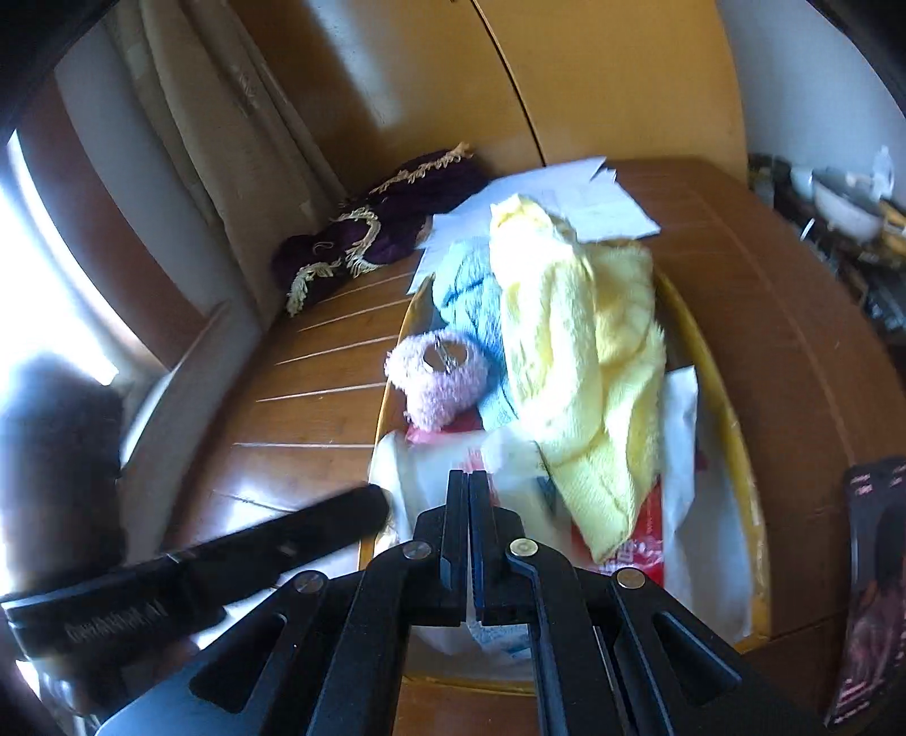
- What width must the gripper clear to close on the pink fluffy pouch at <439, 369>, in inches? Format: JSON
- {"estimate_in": 1.7}
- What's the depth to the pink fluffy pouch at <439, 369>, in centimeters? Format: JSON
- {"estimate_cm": 17.1}
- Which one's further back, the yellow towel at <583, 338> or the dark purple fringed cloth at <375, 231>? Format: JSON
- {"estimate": "dark purple fringed cloth"}
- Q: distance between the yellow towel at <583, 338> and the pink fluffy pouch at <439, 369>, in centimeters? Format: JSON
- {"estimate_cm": 7.4}
